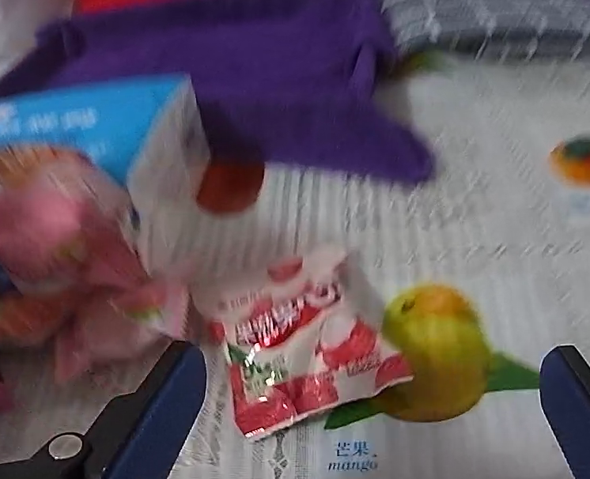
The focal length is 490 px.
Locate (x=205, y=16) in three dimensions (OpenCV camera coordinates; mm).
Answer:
(-92, -209, 426)

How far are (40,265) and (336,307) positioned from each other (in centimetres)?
11.0

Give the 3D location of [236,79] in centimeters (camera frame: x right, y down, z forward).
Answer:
(-4.7, -11.9, 35.3)

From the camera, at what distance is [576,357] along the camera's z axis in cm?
9.2

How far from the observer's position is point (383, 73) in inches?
11.95

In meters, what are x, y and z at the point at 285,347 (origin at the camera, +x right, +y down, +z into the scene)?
(-0.004, 0.040, 0.176)

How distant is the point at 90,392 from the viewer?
7.52 inches

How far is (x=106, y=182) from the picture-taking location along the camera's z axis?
0.183 metres

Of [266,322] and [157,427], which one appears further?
[266,322]

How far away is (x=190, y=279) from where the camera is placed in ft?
0.757

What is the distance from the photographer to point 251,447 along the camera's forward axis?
0.167 metres

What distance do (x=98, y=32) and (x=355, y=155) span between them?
13.79 inches

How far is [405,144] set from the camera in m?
0.251

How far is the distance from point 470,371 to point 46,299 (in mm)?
177

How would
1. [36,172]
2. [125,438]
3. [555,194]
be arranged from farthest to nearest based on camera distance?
1. [555,194]
2. [36,172]
3. [125,438]

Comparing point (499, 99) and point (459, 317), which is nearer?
point (459, 317)

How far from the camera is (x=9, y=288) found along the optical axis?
195mm

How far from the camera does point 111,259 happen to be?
0.595 feet

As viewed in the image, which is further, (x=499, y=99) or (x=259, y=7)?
(x=259, y=7)

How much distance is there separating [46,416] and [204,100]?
186 millimetres

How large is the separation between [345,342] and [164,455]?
9.7cm

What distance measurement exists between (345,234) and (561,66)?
0.239 meters

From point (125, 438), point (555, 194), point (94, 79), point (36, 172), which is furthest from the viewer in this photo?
point (94, 79)
